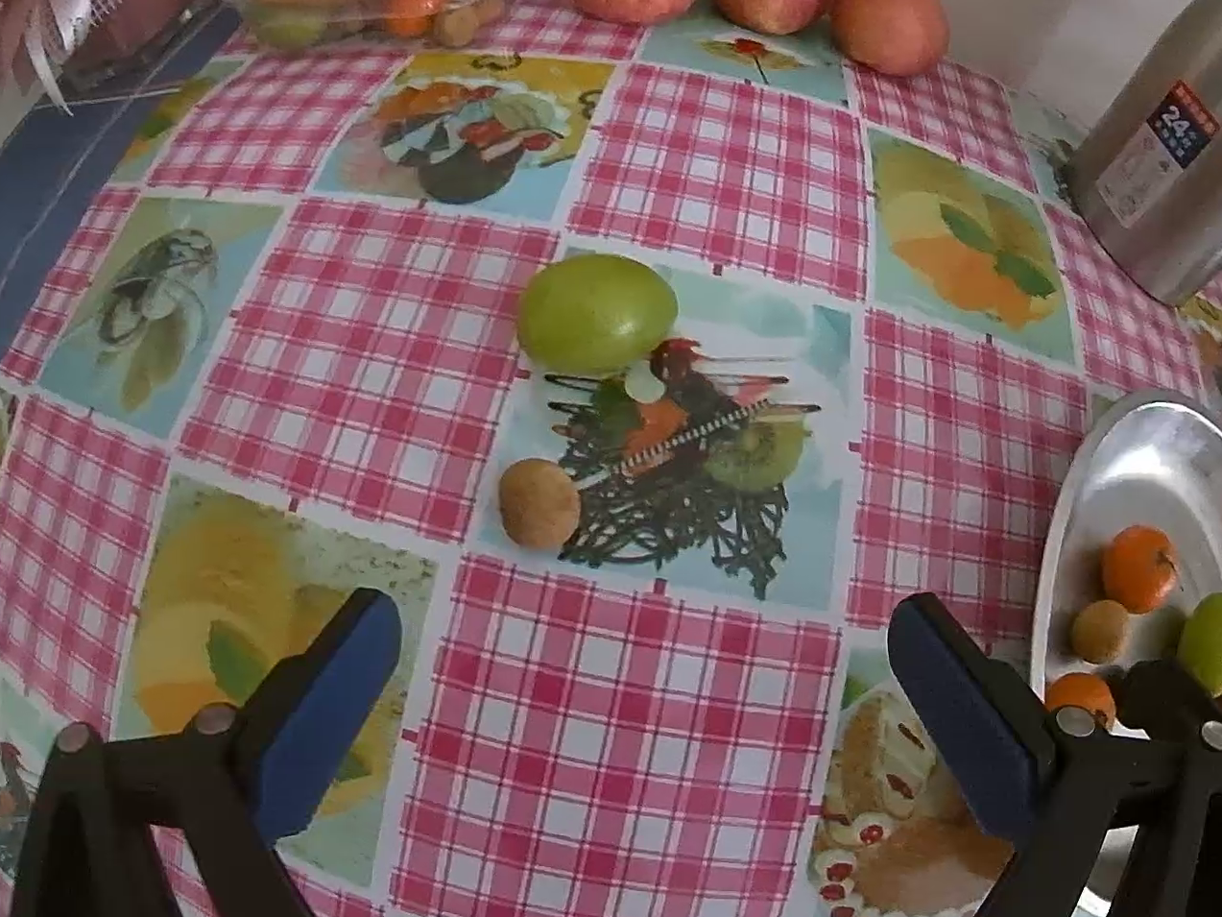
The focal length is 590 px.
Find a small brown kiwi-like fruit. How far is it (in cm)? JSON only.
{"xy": [540, 500], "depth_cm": 16.2}
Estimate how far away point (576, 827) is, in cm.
14.4
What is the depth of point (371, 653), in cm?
8.8
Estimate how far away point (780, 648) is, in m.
0.171
